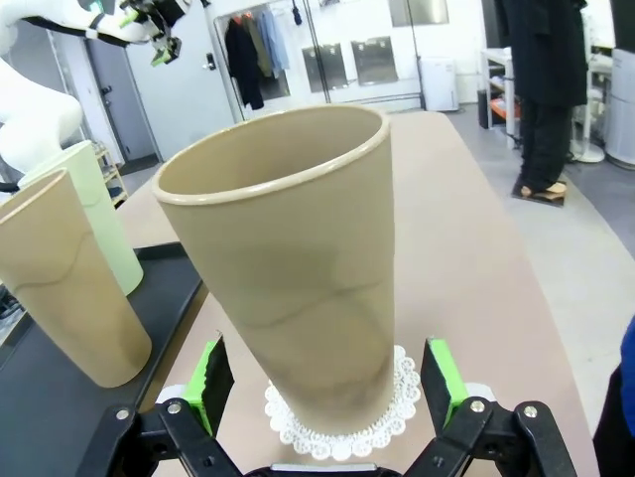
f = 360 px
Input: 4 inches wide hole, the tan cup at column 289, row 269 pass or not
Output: Yes
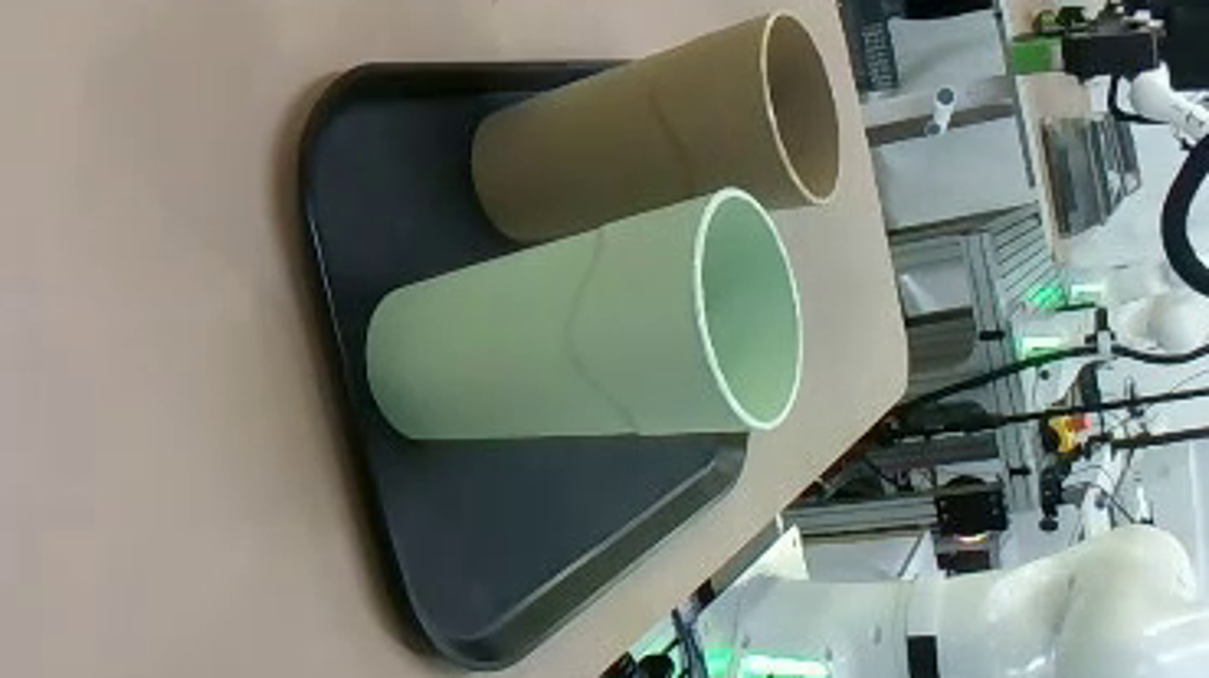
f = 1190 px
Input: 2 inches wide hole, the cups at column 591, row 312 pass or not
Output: No
